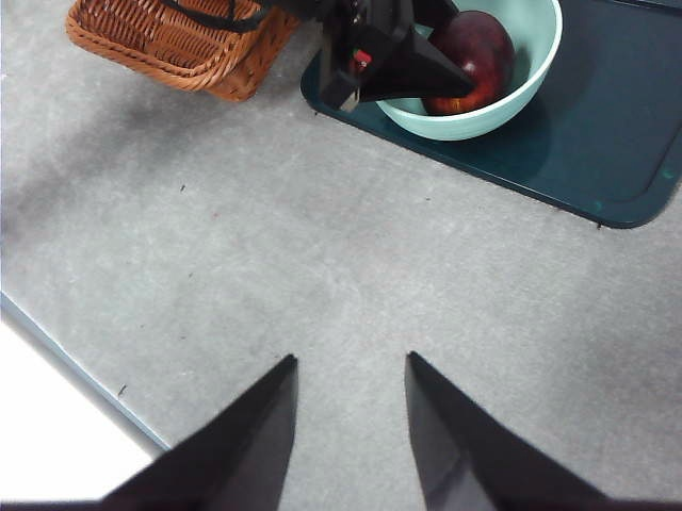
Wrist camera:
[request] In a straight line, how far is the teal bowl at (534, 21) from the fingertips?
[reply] 10.3 in away.
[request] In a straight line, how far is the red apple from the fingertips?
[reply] 9.0 in away.
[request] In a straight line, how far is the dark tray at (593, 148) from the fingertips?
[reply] 9.7 in away.
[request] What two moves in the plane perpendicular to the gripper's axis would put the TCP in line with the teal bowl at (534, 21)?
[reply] Go 4.4 in right and 3.8 in up.
